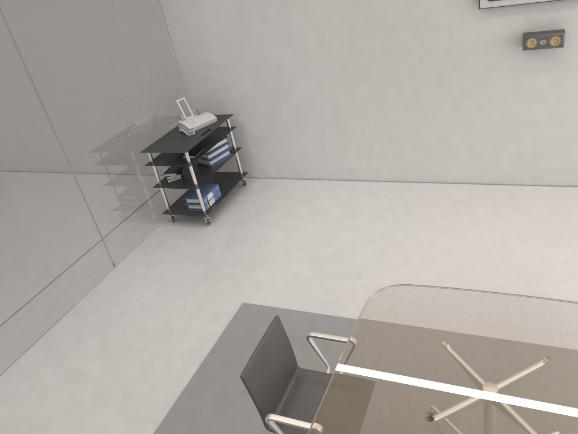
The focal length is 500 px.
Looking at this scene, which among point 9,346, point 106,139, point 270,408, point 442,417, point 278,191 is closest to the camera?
point 442,417

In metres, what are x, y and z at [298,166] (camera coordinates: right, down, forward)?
(0.11, -0.58, 5.70)

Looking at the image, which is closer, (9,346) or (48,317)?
(9,346)

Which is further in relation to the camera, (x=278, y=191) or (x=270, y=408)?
(x=278, y=191)

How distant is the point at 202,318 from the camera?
3990 mm

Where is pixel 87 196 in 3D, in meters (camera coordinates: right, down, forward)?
(-1.82, -0.18, 4.51)

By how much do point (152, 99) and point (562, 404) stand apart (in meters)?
4.54

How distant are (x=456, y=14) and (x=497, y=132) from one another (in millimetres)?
1134

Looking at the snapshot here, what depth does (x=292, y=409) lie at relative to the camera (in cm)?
258

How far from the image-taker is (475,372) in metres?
2.21

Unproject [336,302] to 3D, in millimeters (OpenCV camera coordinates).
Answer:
(368, 660, 3861)

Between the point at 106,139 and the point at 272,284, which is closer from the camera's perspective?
the point at 272,284

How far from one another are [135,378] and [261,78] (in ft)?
10.6

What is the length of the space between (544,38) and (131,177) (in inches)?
153

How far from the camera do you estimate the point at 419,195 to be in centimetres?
500

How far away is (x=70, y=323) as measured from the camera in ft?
13.9

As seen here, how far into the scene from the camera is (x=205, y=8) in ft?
16.7

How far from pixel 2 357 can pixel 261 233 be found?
2.40 meters

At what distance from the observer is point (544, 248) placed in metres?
3.96

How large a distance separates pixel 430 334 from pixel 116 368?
7.80 feet

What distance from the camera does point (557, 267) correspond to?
375cm

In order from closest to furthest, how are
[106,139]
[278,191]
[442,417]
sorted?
[442,417] → [106,139] → [278,191]

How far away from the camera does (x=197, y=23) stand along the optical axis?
206 inches
